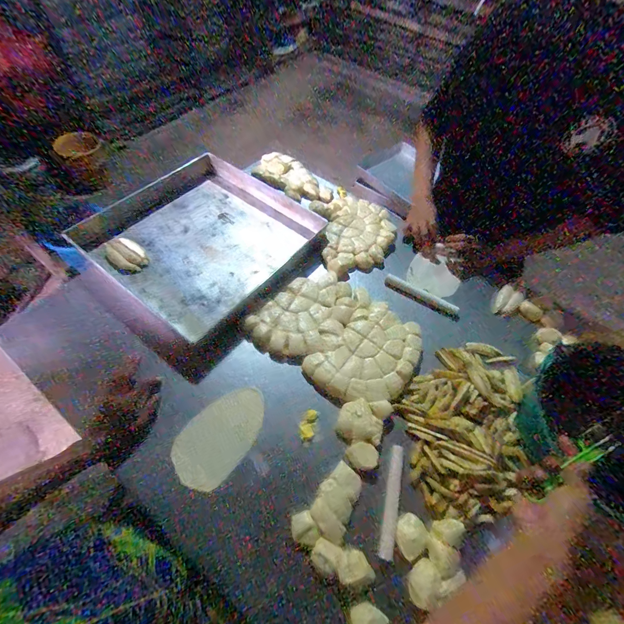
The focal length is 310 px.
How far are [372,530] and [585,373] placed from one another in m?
0.498

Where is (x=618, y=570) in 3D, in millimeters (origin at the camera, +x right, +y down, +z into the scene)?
(406, 342, 413)

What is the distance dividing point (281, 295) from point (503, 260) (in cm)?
55.7

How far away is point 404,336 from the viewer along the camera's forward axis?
2.189 feet

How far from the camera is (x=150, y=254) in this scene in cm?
77.7

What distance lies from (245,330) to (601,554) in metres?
0.657

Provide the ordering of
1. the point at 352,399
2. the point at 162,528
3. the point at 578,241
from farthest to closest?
the point at 578,241 > the point at 352,399 > the point at 162,528

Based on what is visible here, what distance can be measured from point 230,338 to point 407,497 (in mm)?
438

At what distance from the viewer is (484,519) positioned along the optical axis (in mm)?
505

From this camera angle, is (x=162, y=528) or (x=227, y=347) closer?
(x=162, y=528)

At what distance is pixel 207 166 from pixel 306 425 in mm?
765

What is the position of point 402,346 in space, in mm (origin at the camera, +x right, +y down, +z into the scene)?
(189, 72, 655)

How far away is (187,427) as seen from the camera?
581 millimetres

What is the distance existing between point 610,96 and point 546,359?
0.526 m

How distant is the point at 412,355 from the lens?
646mm

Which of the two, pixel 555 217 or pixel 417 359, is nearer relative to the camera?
pixel 417 359

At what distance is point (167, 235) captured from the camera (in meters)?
0.798

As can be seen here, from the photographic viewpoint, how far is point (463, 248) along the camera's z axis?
2.607 feet

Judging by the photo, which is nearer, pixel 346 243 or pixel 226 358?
pixel 226 358

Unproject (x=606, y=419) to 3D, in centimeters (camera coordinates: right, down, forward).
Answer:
(51.8, 19.0, 54.9)

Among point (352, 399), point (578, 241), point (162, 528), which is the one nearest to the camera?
point (162, 528)

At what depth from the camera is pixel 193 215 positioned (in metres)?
0.838

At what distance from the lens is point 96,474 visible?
0.506 m
